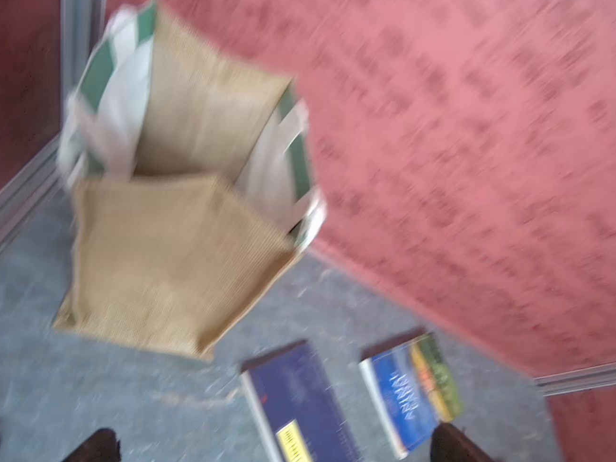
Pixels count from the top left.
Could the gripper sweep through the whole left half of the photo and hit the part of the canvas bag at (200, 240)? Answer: yes
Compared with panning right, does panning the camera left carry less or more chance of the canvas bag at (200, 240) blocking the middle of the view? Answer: more
